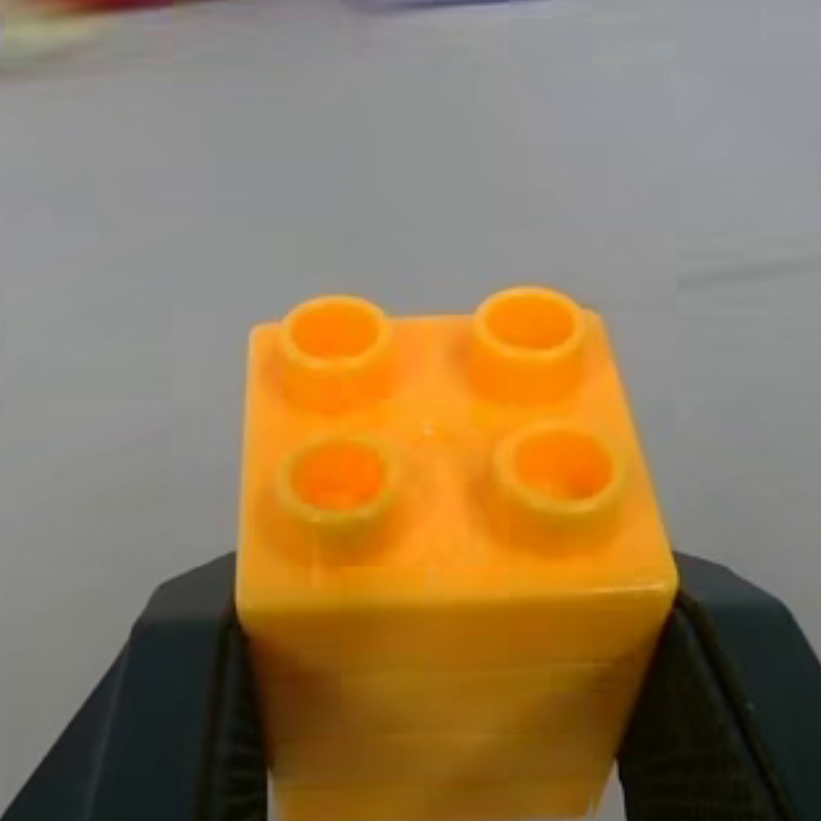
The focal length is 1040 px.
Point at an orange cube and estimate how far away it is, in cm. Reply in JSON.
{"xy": [455, 557], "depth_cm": 7.7}
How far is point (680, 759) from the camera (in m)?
0.075
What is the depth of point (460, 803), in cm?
9.6
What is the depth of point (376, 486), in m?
0.080
